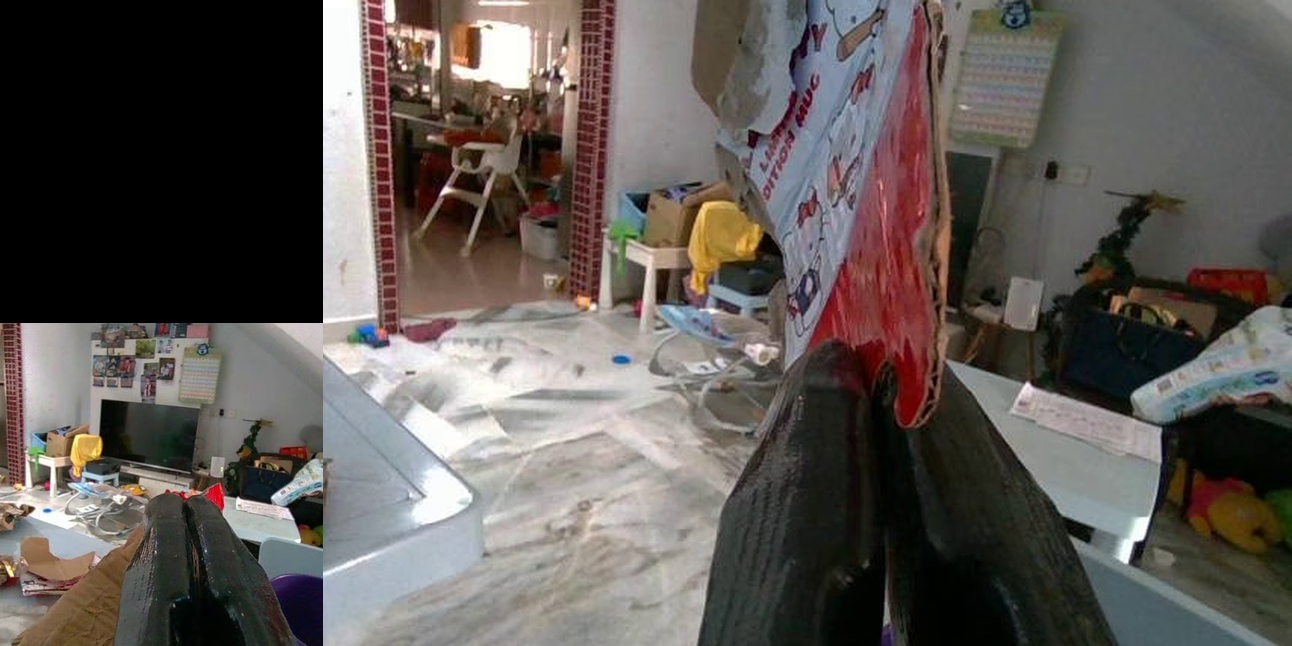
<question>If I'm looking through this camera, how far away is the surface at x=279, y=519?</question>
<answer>Approximately 1.366 m.</answer>
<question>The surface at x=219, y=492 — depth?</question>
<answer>Approximately 0.132 m.</answer>
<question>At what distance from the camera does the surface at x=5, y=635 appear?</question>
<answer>Approximately 0.262 m.</answer>
